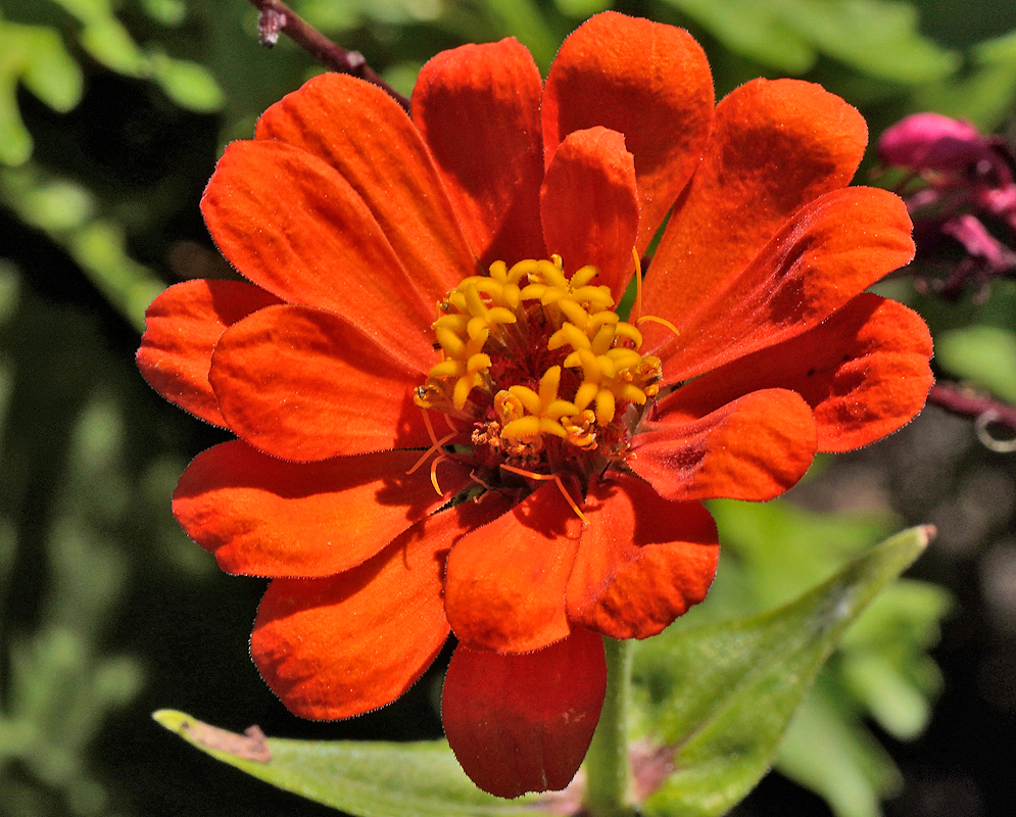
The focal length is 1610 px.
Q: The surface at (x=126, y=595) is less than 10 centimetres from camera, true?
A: no
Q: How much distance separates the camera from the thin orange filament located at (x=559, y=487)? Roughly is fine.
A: 12 centimetres
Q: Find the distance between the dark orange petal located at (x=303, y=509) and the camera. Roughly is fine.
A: 12 centimetres
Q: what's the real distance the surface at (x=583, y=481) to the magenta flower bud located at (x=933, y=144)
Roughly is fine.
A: 5 centimetres
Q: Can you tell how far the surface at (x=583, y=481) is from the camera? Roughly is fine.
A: 13 centimetres
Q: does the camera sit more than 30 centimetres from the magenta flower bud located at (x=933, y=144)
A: no
